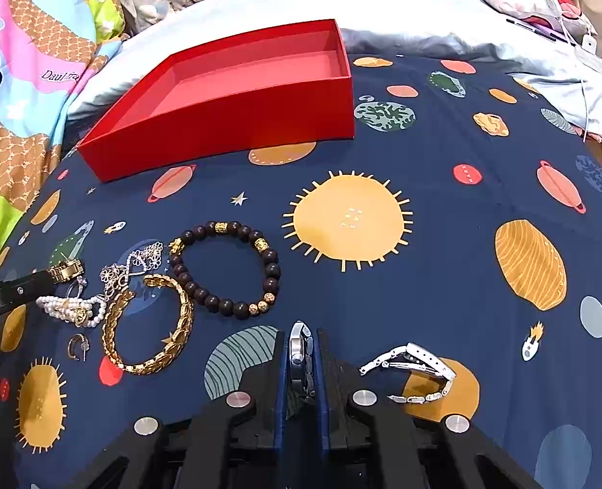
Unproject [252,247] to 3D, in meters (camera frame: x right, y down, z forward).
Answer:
(-0.026, 0.002, 0.163)

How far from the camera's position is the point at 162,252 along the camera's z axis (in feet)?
0.57

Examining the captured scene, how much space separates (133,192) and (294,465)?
228 millimetres

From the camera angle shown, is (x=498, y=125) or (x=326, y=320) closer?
(x=326, y=320)

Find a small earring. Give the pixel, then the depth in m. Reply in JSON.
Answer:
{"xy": [78, 346], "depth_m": 0.143}

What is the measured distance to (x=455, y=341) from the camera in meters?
0.12

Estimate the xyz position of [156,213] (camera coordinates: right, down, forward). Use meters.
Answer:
(-0.103, -0.023, 0.197)

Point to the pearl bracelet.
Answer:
[68, 308]

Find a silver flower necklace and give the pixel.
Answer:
[131,266]

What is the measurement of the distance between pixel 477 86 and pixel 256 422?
14.27 inches

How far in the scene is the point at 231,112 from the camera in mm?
193

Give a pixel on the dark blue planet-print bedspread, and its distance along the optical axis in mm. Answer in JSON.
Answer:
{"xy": [445, 175], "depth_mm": 175}

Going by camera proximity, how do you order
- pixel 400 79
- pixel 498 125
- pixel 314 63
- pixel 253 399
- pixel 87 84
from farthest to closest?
pixel 87 84 → pixel 314 63 → pixel 400 79 → pixel 498 125 → pixel 253 399

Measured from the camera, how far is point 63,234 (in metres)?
0.21

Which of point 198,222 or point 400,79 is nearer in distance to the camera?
point 198,222

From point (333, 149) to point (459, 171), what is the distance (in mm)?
88

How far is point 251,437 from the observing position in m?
0.06

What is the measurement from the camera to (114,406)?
0.12 meters

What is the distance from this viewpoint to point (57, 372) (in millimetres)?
133

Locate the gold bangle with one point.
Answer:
[154,329]

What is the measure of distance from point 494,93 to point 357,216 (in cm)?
25.0

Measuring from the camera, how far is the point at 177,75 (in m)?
0.37

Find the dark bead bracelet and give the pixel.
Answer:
(222,271)
